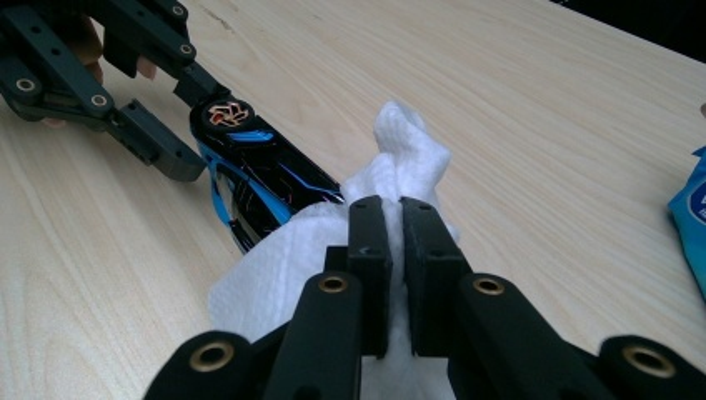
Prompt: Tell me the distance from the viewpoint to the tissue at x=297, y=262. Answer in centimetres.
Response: 9.6 cm

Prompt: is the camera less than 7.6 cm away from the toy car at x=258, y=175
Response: Nope

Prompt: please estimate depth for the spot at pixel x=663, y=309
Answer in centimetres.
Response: 18.0 cm

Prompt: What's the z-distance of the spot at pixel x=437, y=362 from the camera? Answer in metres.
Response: 0.083 m

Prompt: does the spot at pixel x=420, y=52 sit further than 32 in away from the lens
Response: Nope

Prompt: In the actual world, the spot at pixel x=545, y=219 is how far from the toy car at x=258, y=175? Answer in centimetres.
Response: 16.6 cm

